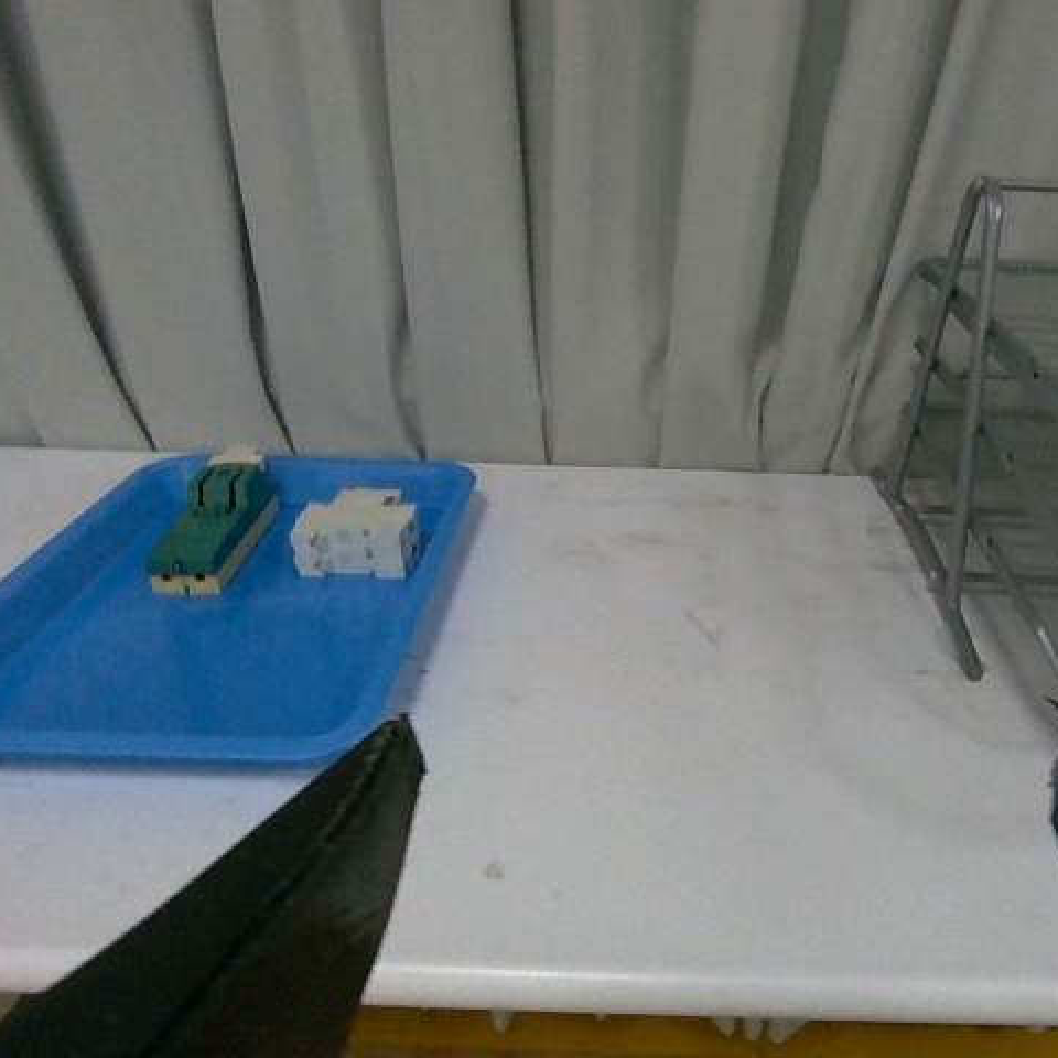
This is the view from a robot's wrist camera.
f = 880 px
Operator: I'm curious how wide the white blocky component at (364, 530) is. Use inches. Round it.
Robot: 3 inches
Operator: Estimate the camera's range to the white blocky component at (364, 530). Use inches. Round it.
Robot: 23 inches
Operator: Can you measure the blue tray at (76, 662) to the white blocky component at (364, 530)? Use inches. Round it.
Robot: 7 inches
